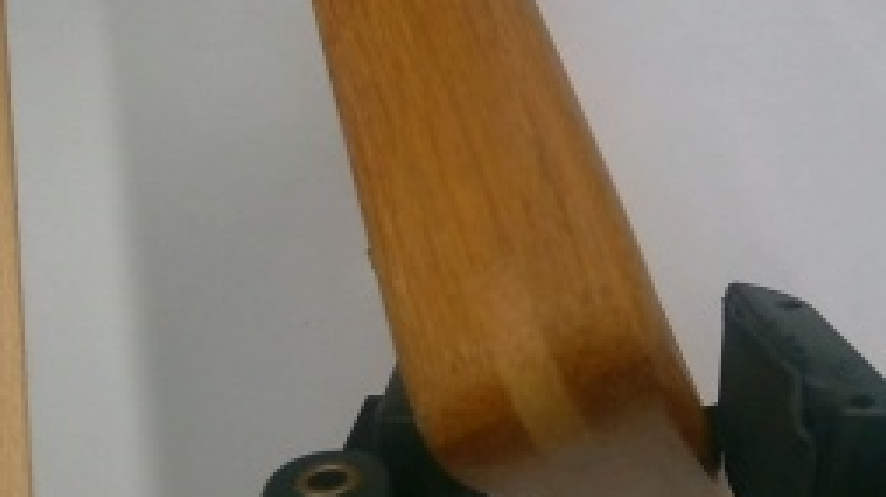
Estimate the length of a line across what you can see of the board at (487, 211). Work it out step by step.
Real size ≈ 2.3 cm
Opposite edges: (372, 257), (603, 166)
Size in the image = √((603 - 372)² + (257 - 166)²) = 248 px
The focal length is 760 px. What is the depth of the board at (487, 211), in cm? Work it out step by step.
Distance = focal length · real size / size in the image = 760 · 2.3 / 248 = 7.0 cm
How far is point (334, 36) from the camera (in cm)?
7.8
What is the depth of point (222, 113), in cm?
21.1
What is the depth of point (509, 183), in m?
0.068
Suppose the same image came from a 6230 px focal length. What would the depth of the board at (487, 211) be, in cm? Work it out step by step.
Distance = focal length · real size / size in the image = 6230 · 2.3 / 248 = 57.8 cm
